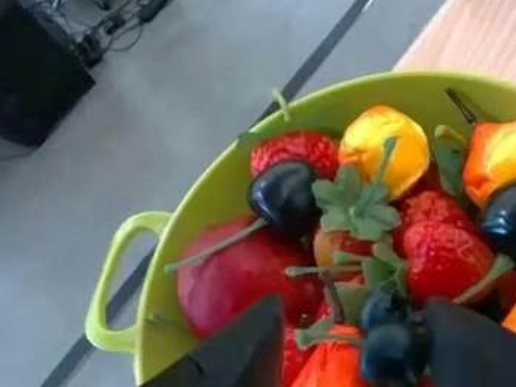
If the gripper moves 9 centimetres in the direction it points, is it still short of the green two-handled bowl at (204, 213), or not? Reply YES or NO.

NO

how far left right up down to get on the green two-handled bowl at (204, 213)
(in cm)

left: 5.0 centimetres and up: 0.1 centimetres

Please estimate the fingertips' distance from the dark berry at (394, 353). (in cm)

~1.3 centimetres

